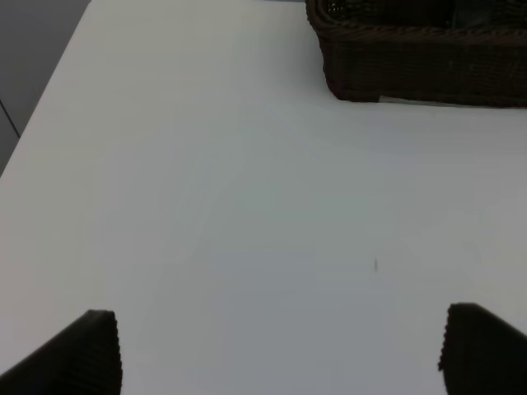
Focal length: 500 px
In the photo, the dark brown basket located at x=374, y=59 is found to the right of the gripper.
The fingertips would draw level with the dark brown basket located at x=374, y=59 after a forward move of 0.385 meters.
